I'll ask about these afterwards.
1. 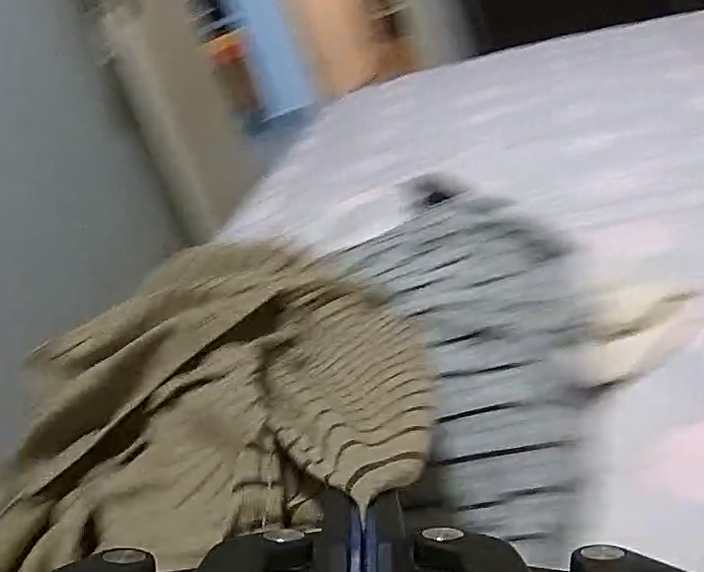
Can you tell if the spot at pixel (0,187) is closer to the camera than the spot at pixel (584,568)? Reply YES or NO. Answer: NO
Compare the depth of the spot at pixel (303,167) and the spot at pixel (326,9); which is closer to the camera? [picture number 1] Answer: the spot at pixel (303,167)
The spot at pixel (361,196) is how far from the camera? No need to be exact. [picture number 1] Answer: roughly 0.9 metres
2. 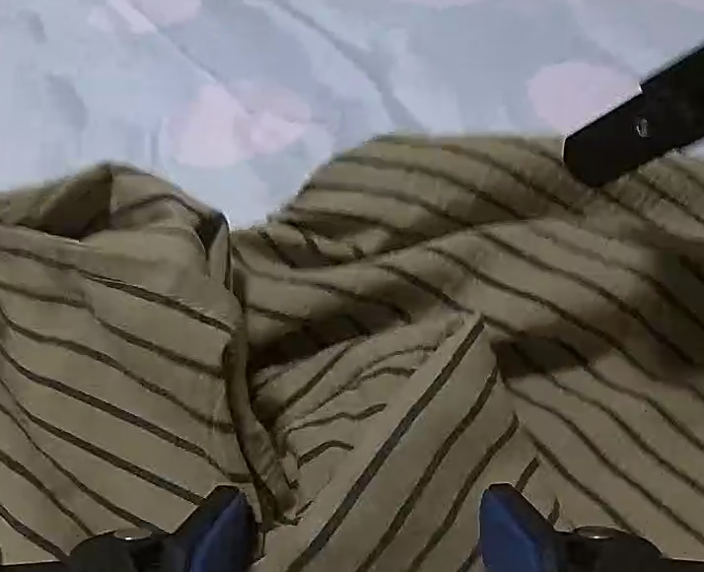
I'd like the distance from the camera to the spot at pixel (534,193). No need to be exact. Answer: roughly 0.2 metres
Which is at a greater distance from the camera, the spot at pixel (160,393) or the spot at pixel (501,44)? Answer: the spot at pixel (501,44)
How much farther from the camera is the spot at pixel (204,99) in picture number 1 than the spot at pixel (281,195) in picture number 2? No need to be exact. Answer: 1.7 metres
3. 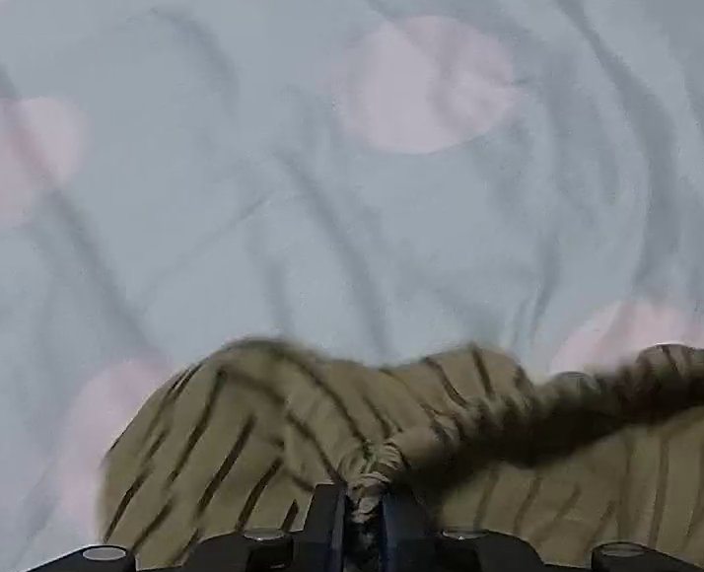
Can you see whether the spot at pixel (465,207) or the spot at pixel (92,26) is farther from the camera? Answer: the spot at pixel (92,26)
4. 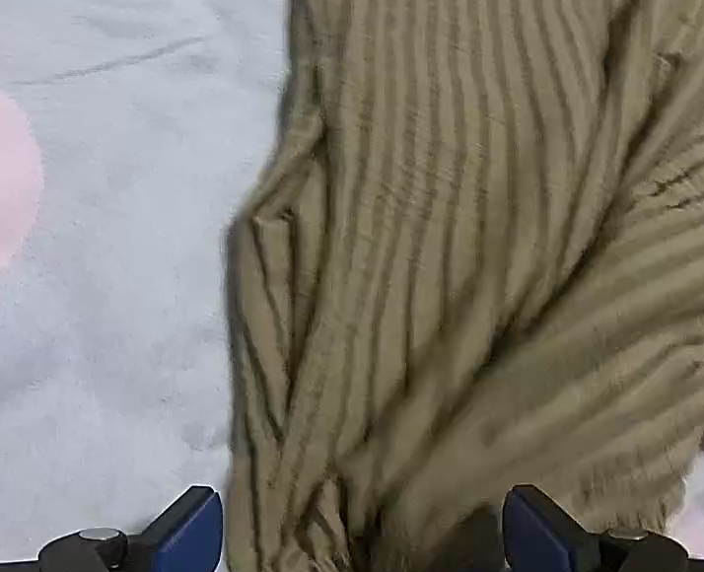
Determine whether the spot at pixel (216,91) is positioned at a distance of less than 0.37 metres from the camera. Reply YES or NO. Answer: YES
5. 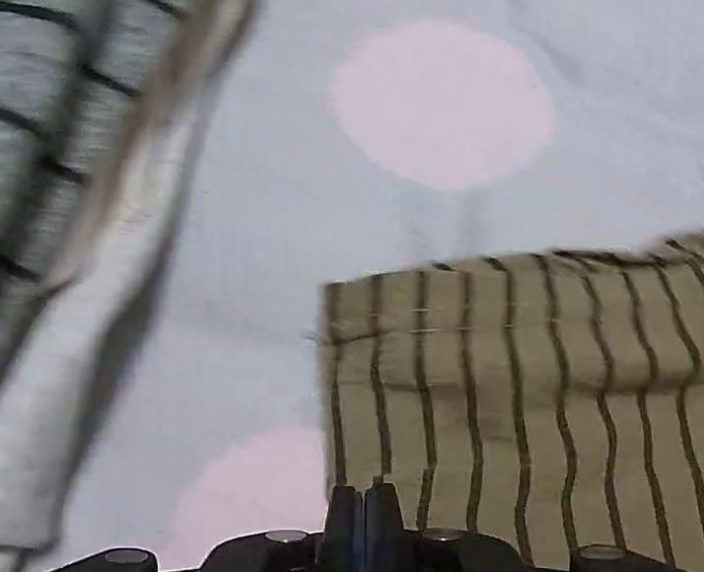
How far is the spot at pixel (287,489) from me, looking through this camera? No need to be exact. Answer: roughly 0.2 metres
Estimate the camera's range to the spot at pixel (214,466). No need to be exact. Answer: roughly 0.2 metres
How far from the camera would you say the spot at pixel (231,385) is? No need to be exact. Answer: roughly 0.2 metres
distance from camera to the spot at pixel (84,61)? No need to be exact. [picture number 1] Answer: roughly 1.8 metres
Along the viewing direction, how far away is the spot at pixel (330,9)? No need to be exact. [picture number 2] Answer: roughly 0.4 metres
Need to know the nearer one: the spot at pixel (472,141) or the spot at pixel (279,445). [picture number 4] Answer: the spot at pixel (279,445)
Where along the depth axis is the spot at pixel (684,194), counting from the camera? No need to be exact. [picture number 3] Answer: roughly 0.2 metres
